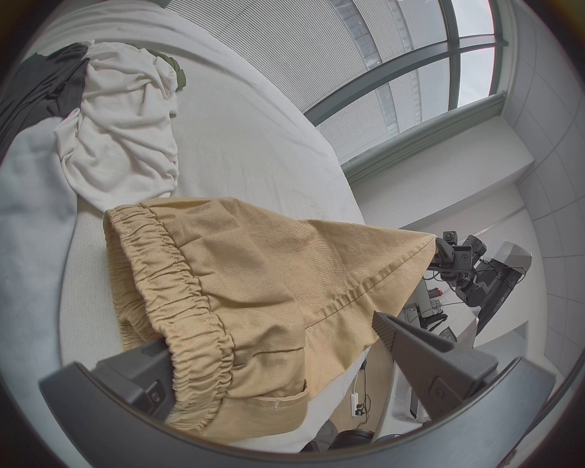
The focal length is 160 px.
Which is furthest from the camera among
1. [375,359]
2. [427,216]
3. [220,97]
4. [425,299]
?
[425,299]

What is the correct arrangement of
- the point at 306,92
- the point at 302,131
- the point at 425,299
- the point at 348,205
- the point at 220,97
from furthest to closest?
the point at 425,299 → the point at 306,92 → the point at 348,205 → the point at 302,131 → the point at 220,97

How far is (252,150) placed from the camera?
0.985ft

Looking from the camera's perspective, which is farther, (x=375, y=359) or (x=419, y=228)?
(x=419, y=228)

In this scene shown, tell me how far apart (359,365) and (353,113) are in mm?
1690

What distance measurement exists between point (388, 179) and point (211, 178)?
7.031 feet

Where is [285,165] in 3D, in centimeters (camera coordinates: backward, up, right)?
(-39.5, 17.6, -1.9)

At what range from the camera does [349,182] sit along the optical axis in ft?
6.361

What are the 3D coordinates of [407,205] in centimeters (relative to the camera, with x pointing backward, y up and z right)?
(-166.6, 35.1, 137.2)

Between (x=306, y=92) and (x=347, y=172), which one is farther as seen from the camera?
(x=347, y=172)

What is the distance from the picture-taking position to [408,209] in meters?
1.663

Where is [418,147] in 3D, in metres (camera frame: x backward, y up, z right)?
(-1.461, 1.036, 1.492)

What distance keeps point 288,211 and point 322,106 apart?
134.4 centimetres

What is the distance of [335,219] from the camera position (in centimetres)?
53.5

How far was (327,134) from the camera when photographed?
1.377 m

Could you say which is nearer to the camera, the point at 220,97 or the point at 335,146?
the point at 220,97

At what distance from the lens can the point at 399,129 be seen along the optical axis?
1.342 m

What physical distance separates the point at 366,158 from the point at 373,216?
0.719 metres

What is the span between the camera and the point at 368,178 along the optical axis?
1.914 meters

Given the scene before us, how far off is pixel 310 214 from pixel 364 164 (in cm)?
169.3

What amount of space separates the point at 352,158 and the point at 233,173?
5.958ft

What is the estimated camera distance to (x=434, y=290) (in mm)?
1770

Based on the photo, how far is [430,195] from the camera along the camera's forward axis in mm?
1504
